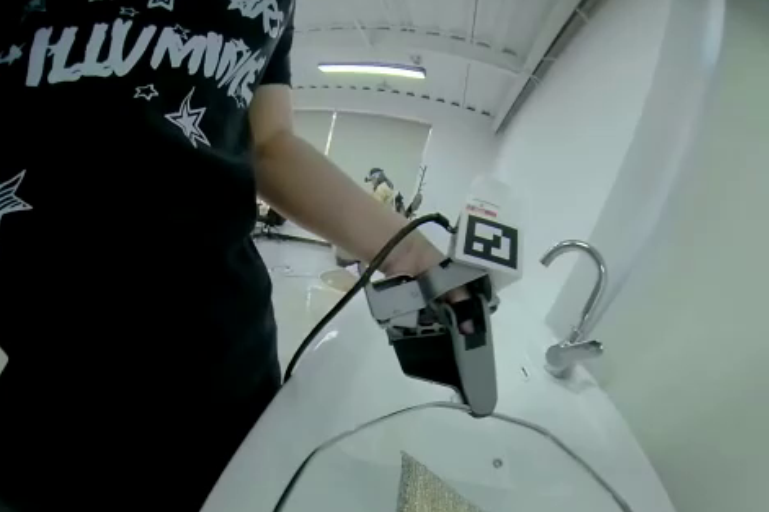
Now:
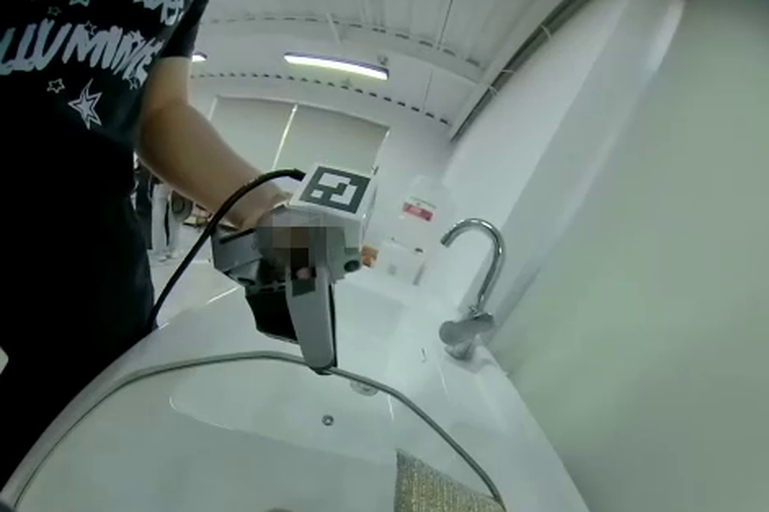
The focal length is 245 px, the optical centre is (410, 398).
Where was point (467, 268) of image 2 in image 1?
[556, 279]
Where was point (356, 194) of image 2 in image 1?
[512, 247]
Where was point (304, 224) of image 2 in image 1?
[472, 279]
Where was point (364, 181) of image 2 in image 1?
[511, 231]
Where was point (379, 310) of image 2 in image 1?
hidden
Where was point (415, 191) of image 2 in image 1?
[476, 192]
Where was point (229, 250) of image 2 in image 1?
[386, 298]
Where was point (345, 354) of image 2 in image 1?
hidden
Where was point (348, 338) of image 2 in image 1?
hidden
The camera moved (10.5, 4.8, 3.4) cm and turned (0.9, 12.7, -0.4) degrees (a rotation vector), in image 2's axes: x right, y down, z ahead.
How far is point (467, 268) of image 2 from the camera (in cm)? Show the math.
In image 1: (556, 279)
Lens distortion: too large to triangulate
Depth by eye: about 72.0 cm
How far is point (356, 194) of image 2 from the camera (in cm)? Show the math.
In image 1: (512, 247)
Lens distortion: too large to triangulate
Depth by eye: about 19.1 cm
